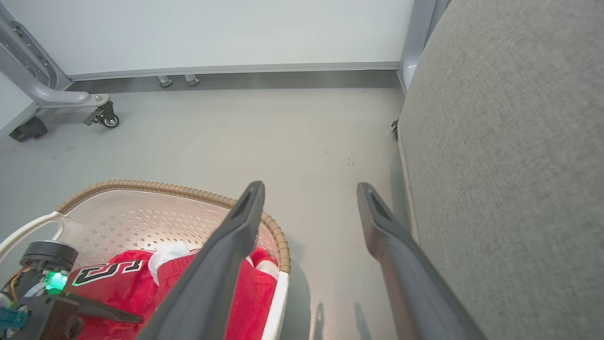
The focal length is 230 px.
What's the distance from my viewpoint to the caster seen at x=110, y=121?
around 58.0cm

The caster seen at x=110, y=121 is how far from pixel x=116, y=102?
around 12.9cm

Judging by depth only, is pixel x=108, y=288 nearer to the viewer than pixel x=502, y=193?
no

Camera distance of pixel x=550, y=293?
around 9.1cm

Okay, pixel x=385, y=186 versus pixel x=175, y=230: which one's closer to the camera?
pixel x=175, y=230

